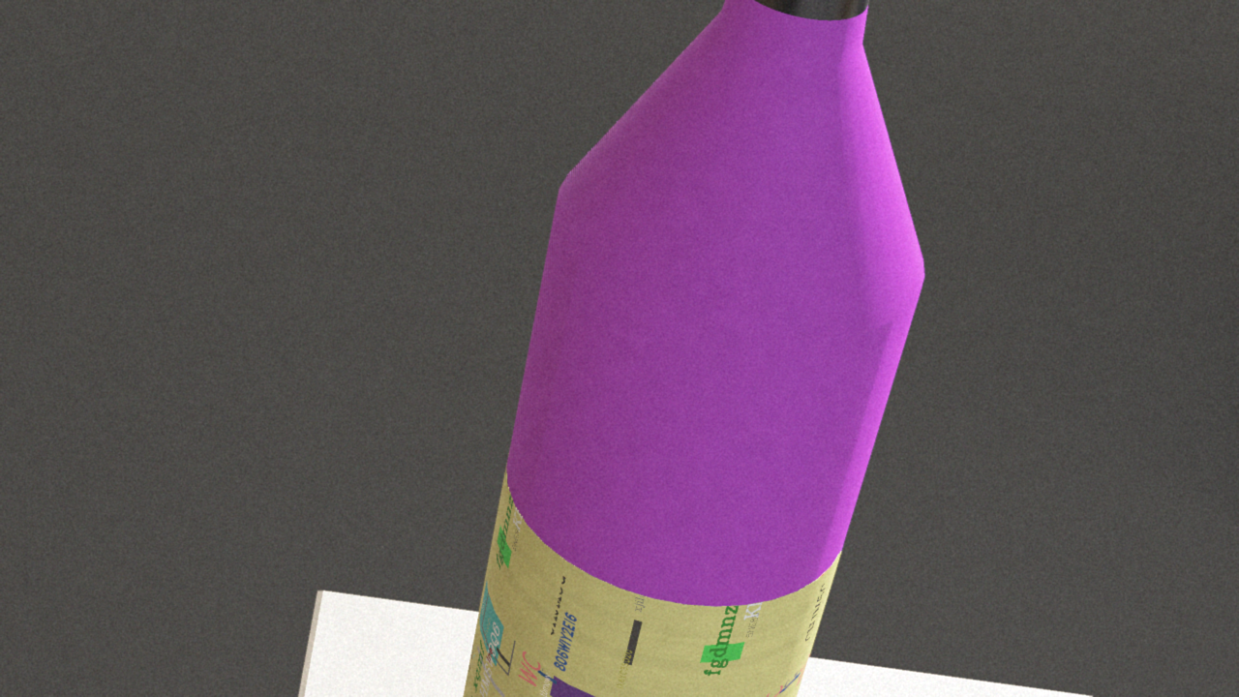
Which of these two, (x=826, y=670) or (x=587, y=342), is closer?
(x=587, y=342)

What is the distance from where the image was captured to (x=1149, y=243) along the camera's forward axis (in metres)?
2.756

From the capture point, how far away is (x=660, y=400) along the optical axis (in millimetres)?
478

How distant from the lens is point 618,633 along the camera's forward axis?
1.690 ft

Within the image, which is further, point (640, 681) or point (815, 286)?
point (640, 681)

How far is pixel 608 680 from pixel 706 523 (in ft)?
0.181

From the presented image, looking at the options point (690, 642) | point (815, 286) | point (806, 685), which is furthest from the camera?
point (806, 685)

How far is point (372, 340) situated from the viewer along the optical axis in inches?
88.94

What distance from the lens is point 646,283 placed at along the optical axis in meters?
0.468

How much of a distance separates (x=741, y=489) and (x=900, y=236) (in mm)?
68

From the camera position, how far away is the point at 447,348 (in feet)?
7.451

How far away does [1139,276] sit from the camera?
267.8 cm

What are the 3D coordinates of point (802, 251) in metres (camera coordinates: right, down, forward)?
(0.040, -0.021, 0.465)

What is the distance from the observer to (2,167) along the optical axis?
2.410 meters

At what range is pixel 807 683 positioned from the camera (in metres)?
0.727

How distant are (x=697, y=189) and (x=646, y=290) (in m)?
0.025

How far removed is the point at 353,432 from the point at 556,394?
64.67 inches

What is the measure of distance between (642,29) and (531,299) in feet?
2.487

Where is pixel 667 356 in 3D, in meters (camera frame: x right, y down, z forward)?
(0.011, 0.002, 0.472)

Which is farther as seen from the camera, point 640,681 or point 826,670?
point 826,670

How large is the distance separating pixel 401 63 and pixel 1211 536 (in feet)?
3.959

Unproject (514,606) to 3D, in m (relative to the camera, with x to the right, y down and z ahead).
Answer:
(-0.026, 0.064, 0.534)

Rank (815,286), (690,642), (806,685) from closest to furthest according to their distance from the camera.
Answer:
(815,286) < (690,642) < (806,685)
